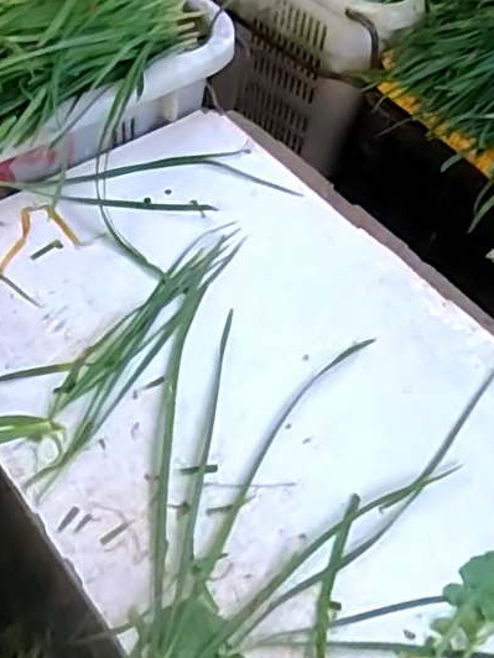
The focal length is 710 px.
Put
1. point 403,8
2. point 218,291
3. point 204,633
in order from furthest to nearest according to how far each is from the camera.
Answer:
point 403,8, point 218,291, point 204,633

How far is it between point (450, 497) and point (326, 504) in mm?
91

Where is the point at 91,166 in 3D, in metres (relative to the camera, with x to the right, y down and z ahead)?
(-0.151, -0.157, 0.672)

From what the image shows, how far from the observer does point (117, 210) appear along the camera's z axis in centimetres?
64.1

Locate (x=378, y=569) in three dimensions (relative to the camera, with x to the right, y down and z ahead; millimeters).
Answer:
(87, 158, 500)

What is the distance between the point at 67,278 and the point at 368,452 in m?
0.278

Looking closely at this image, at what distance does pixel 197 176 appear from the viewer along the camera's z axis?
675 millimetres

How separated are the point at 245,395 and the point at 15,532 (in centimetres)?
31.0

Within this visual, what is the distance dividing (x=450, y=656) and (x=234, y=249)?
1.127 feet

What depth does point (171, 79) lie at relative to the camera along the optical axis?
2.142ft

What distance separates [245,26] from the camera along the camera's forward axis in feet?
2.970

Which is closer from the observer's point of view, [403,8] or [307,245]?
[307,245]

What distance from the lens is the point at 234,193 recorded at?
670mm

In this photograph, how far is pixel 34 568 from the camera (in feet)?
2.312

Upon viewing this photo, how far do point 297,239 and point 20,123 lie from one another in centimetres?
26.0

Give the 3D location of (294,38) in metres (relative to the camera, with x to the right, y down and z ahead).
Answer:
(0.060, -0.369, 0.874)

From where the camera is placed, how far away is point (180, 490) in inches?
20.19

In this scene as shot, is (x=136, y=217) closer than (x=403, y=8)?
Yes

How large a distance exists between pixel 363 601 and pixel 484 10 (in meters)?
0.660

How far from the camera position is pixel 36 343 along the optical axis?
55.9 cm

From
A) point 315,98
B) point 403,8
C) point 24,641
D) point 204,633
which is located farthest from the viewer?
point 315,98

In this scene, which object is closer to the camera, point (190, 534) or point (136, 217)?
point (190, 534)

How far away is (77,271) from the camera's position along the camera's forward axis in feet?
1.967
